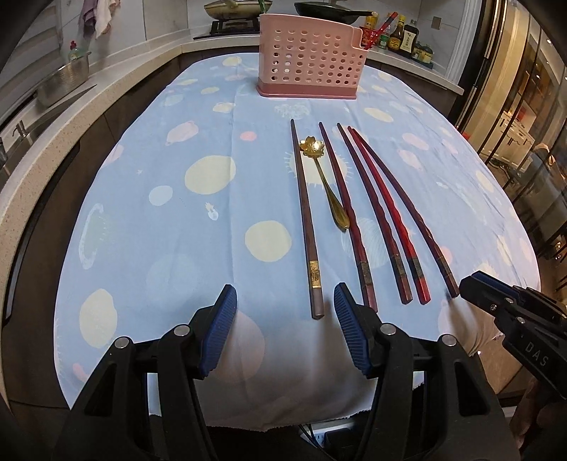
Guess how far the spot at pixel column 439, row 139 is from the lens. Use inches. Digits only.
12.1
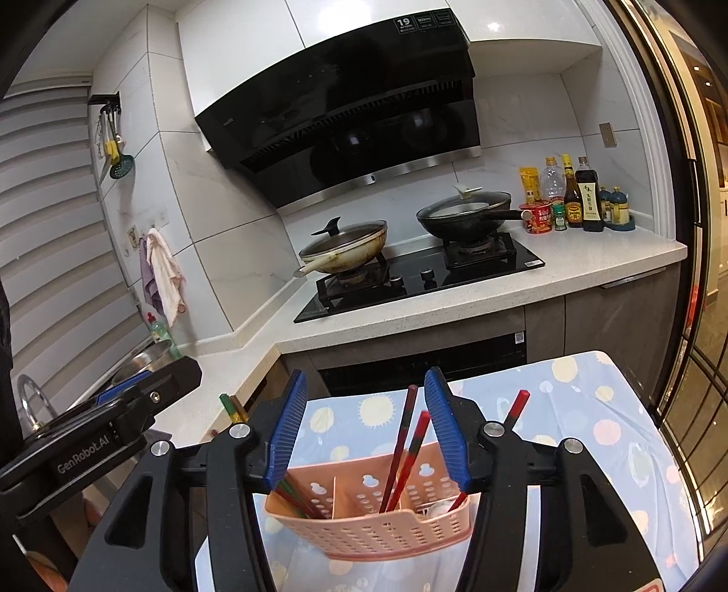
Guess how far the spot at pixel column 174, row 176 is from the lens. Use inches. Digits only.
25.3
